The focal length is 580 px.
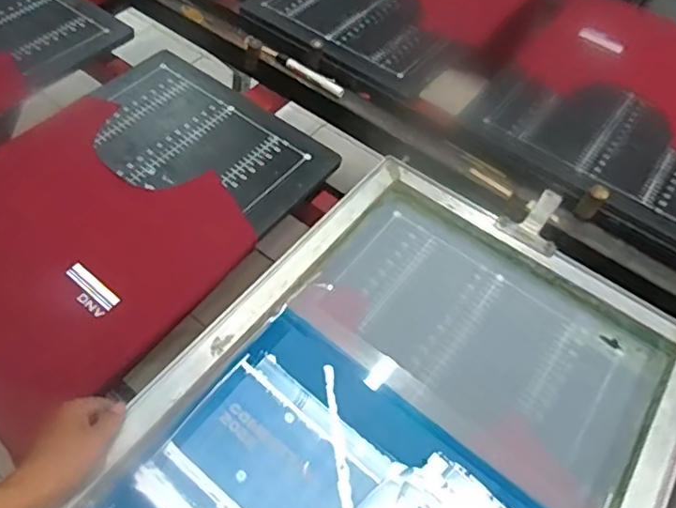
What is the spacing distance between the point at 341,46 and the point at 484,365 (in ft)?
2.04

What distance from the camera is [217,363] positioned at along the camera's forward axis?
0.64 m

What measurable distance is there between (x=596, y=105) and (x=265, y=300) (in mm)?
694

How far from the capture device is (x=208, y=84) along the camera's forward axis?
953 millimetres

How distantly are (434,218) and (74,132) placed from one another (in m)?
0.55

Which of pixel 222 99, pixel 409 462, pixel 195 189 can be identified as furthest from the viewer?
pixel 222 99

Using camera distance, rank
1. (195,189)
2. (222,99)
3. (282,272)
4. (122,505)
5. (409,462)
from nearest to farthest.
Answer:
(122,505)
(409,462)
(282,272)
(195,189)
(222,99)

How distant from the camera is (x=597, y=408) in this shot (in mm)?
726

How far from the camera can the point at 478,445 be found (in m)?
0.68

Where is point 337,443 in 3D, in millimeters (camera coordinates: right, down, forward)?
(-5, 198, 639)

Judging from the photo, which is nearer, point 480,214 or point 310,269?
point 310,269

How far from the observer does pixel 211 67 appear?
2080 millimetres

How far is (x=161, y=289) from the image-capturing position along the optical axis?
712 mm

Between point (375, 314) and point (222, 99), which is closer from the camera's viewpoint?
point (375, 314)

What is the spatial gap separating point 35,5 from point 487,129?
847 mm

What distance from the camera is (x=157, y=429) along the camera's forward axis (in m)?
0.59

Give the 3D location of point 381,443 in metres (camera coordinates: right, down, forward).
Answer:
(0.041, 0.198, 0.648)

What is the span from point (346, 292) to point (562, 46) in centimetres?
69.3

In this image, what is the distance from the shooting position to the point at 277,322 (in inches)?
27.91

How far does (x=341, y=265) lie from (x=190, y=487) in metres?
0.33

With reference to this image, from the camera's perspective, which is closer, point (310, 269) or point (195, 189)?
point (310, 269)

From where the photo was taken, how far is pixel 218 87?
957 millimetres

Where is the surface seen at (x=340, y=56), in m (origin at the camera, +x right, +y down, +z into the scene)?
(0.002, -0.346, 1.011)
